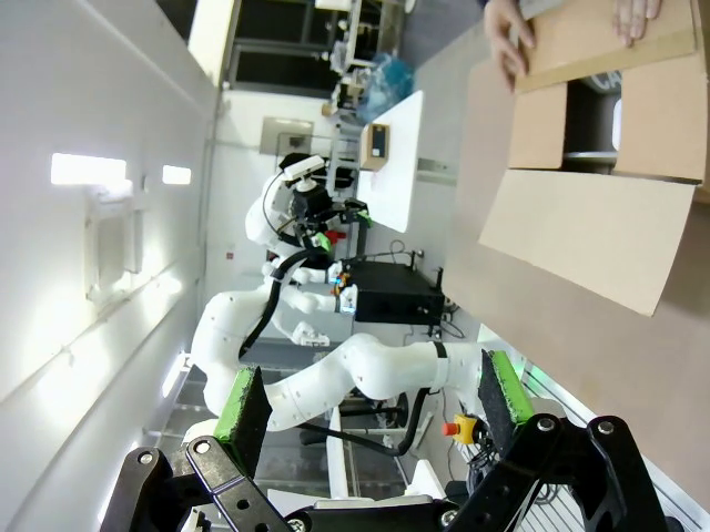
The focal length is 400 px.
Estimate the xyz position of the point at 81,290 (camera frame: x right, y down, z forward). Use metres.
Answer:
(-1.650, 0.118, 2.039)

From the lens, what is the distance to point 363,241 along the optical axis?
5320mm

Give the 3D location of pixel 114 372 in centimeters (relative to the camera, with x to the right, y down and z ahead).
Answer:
(-178.3, 74.9, 255.5)

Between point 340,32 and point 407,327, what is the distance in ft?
11.684

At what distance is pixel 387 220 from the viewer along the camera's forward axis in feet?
5.926

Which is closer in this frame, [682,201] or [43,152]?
[682,201]

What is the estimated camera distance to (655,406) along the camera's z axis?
0.371m

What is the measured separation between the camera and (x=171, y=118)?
10.949ft

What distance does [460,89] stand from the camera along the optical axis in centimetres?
273.3

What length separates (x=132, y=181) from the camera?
2.720 metres

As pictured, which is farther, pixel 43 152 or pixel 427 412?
pixel 427 412

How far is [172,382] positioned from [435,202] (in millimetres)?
3267

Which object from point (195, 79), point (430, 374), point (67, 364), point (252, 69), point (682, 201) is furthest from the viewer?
point (252, 69)

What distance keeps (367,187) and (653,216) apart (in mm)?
1981

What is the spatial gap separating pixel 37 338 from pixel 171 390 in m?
2.571

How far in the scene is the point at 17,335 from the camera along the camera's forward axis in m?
1.402

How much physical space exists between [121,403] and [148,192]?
68.90 inches

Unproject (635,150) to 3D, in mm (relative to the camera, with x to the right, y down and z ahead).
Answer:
(268, -117, 315)

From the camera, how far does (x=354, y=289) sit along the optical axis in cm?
262.3

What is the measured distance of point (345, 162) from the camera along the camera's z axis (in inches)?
180.88

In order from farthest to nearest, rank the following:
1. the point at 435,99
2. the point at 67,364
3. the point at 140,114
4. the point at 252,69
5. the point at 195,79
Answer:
1. the point at 252,69
2. the point at 195,79
3. the point at 435,99
4. the point at 140,114
5. the point at 67,364

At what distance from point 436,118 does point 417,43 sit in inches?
50.73

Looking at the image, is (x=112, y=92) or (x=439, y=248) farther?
(x=439, y=248)
